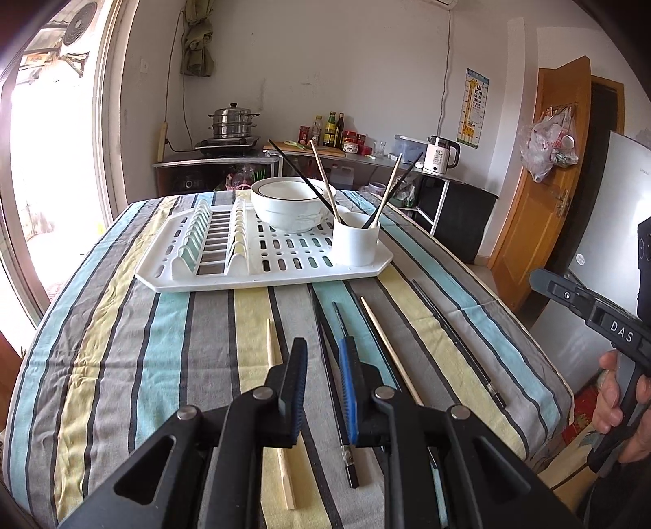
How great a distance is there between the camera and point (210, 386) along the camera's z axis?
19.4 centimetres

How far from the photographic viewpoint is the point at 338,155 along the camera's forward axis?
1200 millimetres

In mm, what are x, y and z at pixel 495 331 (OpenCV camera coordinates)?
(254, 75, 296)

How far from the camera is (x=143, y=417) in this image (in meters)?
0.150

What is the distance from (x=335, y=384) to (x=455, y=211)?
1.912 meters

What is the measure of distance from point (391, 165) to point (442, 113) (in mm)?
802

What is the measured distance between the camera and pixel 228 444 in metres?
0.053

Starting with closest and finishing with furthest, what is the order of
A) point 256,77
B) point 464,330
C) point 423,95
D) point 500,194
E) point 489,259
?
1. point 464,330
2. point 256,77
3. point 423,95
4. point 500,194
5. point 489,259

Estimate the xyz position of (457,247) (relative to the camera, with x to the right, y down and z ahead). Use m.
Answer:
(1.143, -0.273, 1.876)

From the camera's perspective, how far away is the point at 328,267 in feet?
1.166

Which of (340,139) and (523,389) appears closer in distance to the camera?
(523,389)

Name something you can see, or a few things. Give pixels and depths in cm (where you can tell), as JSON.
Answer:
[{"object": "metal band", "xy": [346, 455]}, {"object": "pale wooden chopstick", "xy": [285, 479], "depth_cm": 13.9}, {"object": "round white plastic cup", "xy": [355, 243], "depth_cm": 34.2}, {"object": "striped cloth tabletop", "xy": [121, 346], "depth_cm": 20.2}, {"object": "slotted white plastic drying rack", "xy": [264, 260], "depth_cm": 35.9}]

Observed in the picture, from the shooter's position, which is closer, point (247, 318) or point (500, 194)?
point (247, 318)

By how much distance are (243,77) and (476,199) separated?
192.6 centimetres

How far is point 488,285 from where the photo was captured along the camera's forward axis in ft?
5.640

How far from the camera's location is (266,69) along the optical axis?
1.189 m

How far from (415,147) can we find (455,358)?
5.070ft

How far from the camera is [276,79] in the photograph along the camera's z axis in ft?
4.079
